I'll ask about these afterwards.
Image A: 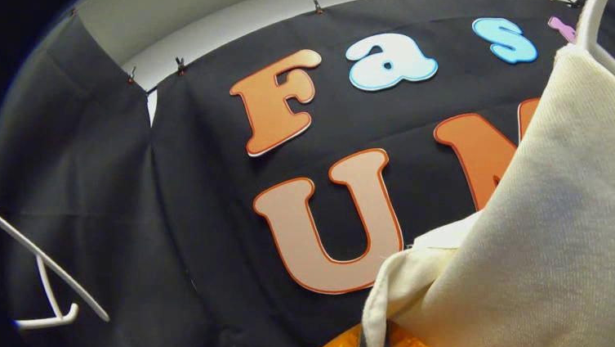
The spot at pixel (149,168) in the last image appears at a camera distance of 72 centimeters.
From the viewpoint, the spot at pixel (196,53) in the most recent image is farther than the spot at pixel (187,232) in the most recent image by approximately 34 centimeters.
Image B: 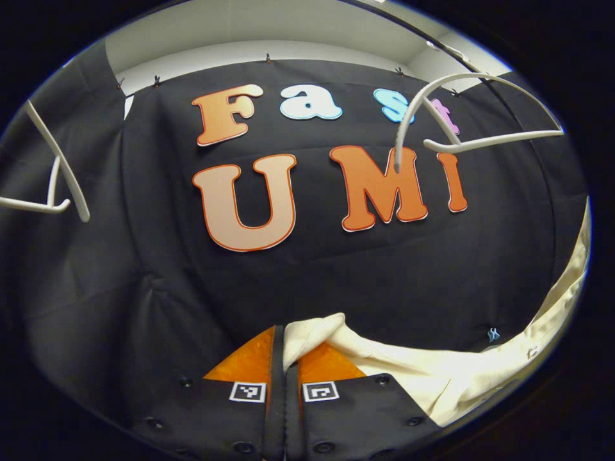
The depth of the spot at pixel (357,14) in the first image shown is 73 centimeters.
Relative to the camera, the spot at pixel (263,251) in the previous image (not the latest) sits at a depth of 62 centimeters.
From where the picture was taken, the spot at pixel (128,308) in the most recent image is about 40 centimeters away.
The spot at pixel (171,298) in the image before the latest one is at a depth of 52 centimeters.
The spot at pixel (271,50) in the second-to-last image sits 78 centimeters from the camera.
